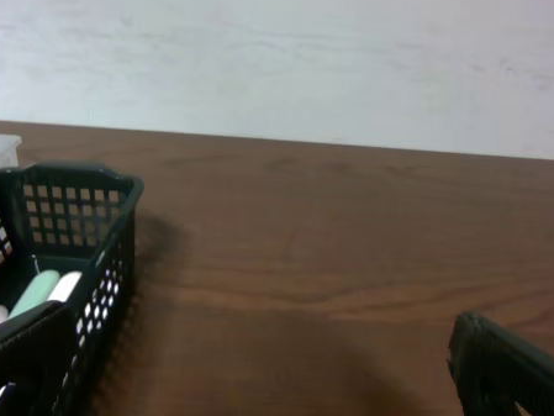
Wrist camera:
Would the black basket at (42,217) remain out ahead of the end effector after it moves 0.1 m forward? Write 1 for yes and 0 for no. 1
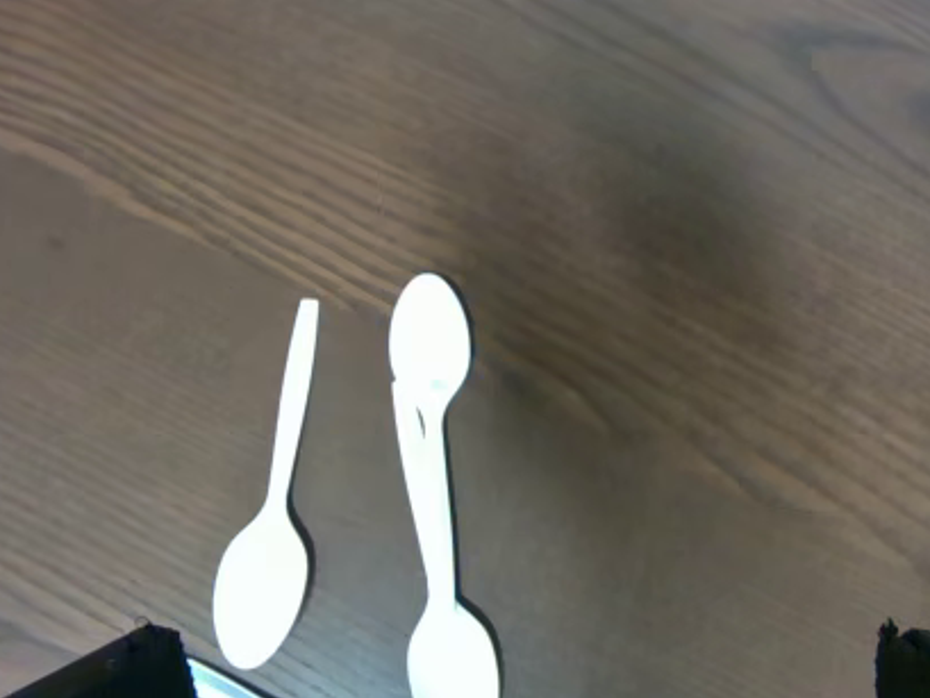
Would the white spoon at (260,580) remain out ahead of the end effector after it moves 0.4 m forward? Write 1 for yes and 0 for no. 0
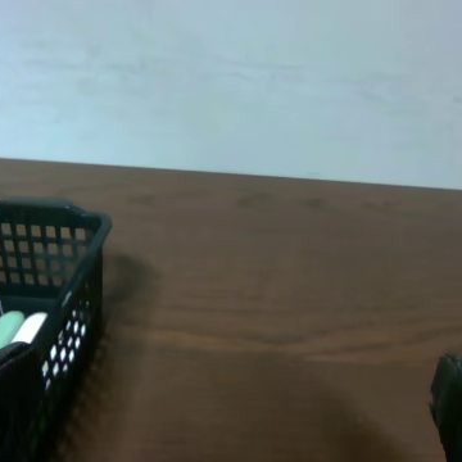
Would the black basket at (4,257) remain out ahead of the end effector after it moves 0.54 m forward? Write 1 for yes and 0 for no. 0
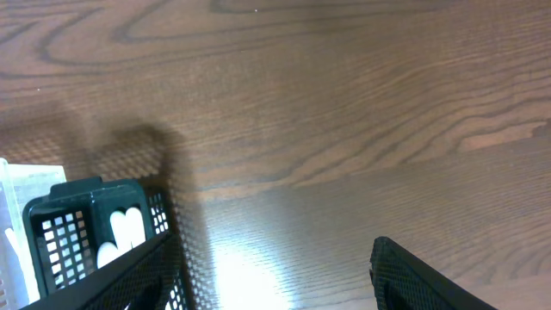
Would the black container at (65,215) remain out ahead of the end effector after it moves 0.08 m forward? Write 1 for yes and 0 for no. 1
